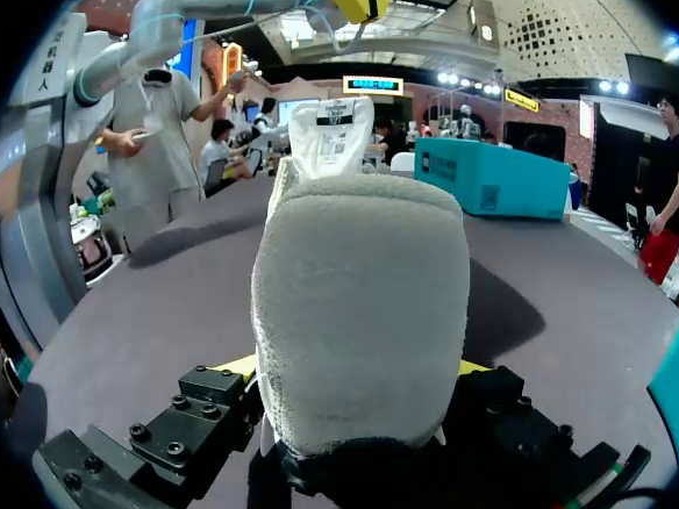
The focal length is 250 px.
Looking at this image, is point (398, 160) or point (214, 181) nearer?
point (398, 160)

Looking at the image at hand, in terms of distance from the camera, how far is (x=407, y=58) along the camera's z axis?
193.93 inches

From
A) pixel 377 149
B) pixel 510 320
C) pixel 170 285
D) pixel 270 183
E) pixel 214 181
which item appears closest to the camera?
pixel 510 320

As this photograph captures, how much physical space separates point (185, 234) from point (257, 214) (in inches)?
5.88

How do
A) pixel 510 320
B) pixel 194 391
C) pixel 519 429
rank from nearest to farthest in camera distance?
1. pixel 519 429
2. pixel 194 391
3. pixel 510 320

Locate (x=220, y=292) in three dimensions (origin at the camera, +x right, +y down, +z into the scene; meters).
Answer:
(-0.120, 0.037, 0.224)

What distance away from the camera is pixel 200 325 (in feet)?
0.589

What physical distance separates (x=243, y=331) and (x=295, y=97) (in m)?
7.151

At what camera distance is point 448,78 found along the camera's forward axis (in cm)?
499.7

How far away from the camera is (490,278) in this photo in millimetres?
225

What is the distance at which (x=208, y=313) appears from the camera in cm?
19.5

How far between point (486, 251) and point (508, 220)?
0.191 metres

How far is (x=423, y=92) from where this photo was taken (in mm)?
5191

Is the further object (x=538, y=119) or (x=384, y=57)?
(x=384, y=57)

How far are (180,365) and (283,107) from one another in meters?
6.879

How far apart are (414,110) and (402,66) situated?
145.2 cm

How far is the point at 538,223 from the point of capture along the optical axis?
383 millimetres

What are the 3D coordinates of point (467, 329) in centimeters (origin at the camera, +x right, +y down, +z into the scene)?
(10.0, 5.8, 16.5)

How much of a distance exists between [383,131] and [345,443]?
3070 millimetres

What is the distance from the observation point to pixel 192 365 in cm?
14.1

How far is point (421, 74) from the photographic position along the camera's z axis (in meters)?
5.154

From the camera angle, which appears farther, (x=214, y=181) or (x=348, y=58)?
(x=348, y=58)

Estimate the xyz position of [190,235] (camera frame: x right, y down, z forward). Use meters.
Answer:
(-0.272, -0.038, 0.386)
